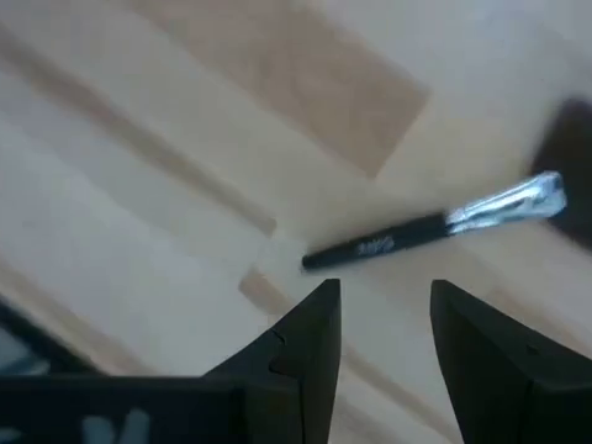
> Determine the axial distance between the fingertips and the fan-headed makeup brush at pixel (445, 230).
Roughly 0.061 m.
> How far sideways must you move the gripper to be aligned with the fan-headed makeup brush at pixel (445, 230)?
I'd say 0.030 m right.
